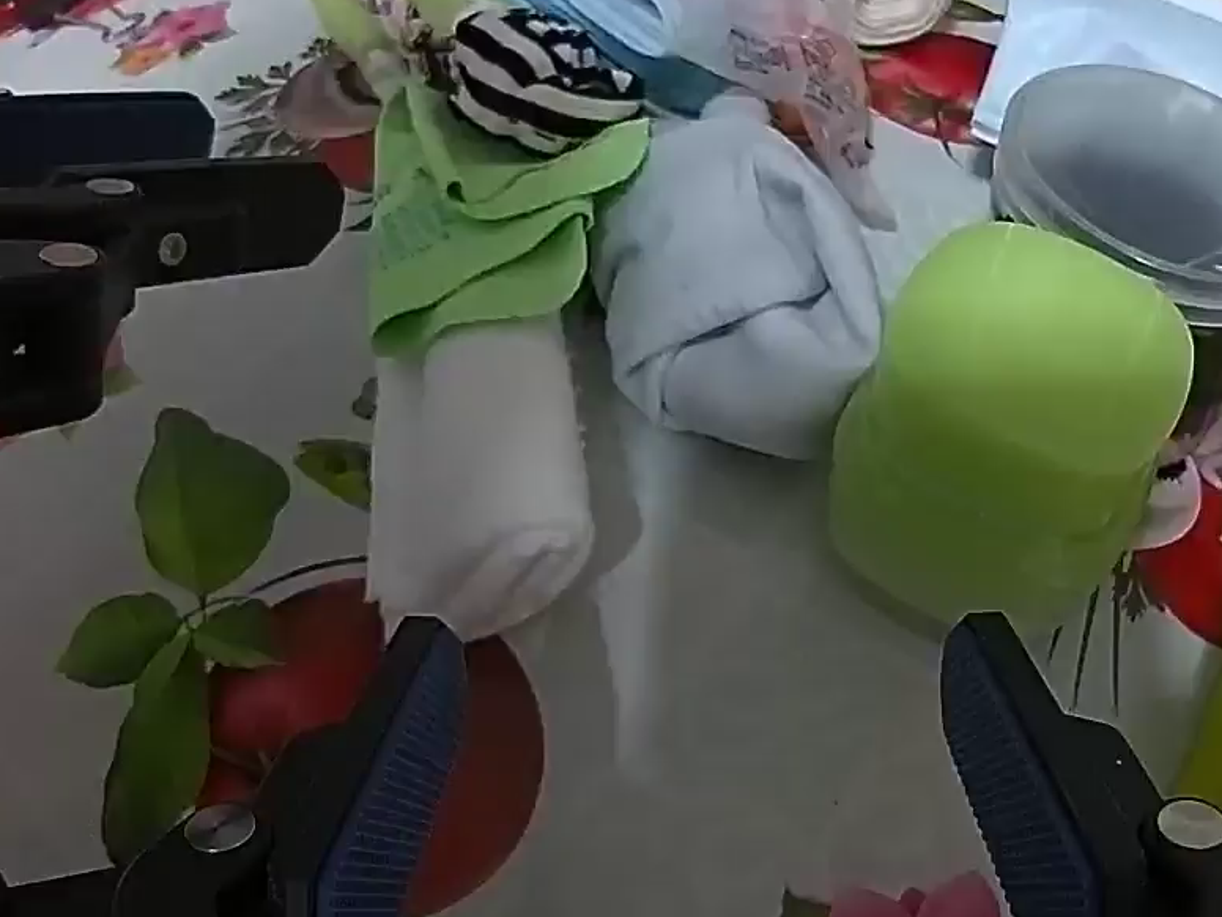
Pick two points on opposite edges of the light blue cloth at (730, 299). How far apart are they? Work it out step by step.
Real span ~ 5.8 cm
Edges: (667, 424), (804, 155)
Span in the image = sqrt((804 - 667)**2 + (424 - 155)**2) = 302 px
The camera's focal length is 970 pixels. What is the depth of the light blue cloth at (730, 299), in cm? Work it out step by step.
Distance = focal length * real span / span in the image = 970 * 5.8 / 302 = 18.6 cm
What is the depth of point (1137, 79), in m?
0.189
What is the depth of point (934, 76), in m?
0.295
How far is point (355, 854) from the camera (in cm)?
7.5
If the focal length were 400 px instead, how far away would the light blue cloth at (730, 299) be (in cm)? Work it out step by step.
Distance = focal length * real span / span in the image = 400 * 5.8 / 302 = 7.7 cm
